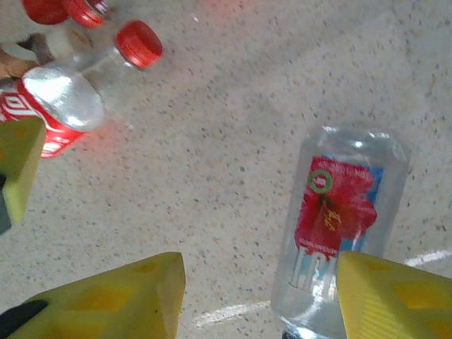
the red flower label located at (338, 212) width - 38 millimeters
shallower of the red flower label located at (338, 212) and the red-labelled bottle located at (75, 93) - The red flower label
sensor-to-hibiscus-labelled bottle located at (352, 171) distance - 163 millimeters
